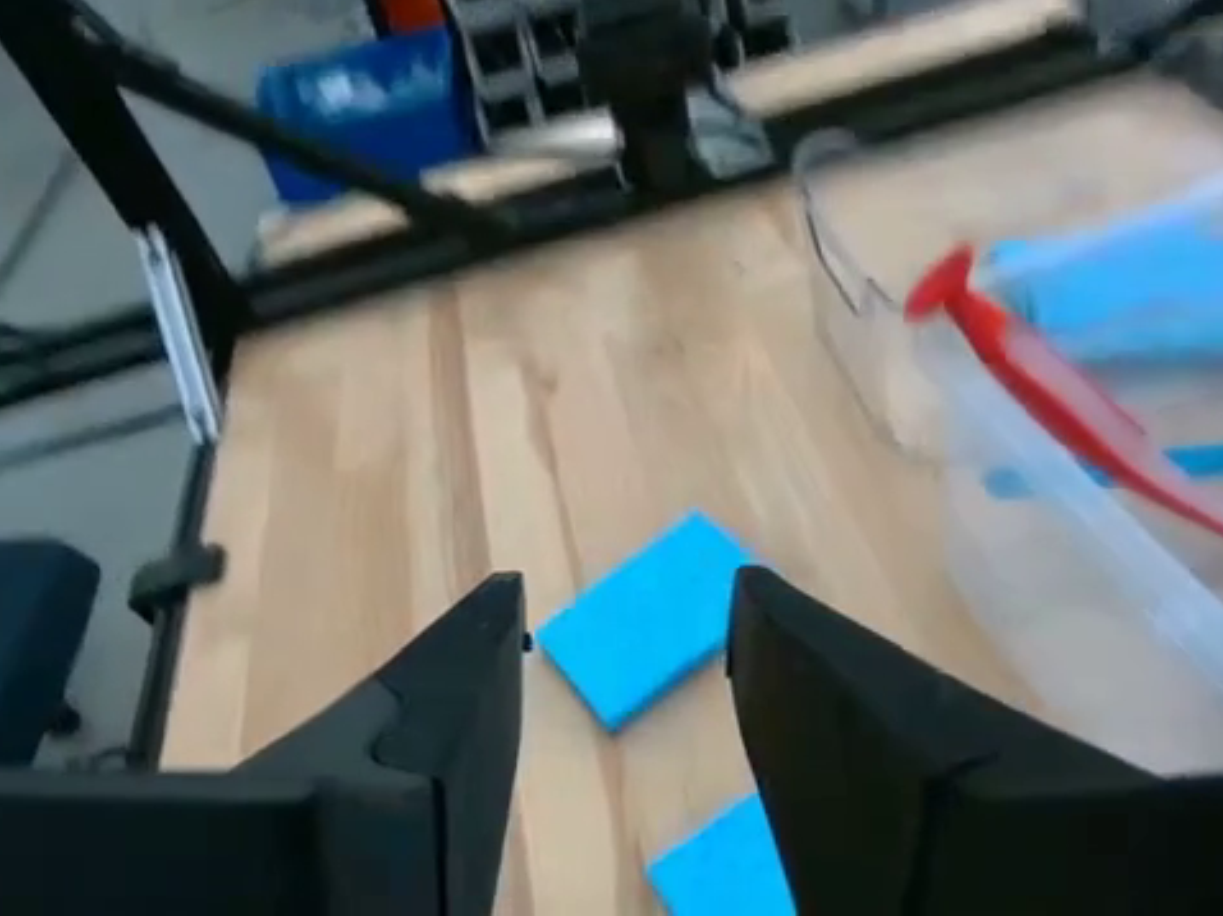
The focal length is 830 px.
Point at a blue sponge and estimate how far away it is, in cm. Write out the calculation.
Position in the image: (640, 630)
Edge pixels: (571, 683), (744, 550)
Apparent size = √((744 − 571)² + (683 − 550)²) = 218 px
Physical size ≈ 10.4 cm
Distance from the camera = focal length × physical size ÷ apparent size = 830 × 10.4 ÷ 218 = 39.6 cm
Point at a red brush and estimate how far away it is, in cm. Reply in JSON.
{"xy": [1050, 387], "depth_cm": 27.0}
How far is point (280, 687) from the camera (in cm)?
42.7
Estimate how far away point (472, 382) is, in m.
0.55
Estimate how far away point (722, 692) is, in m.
0.37
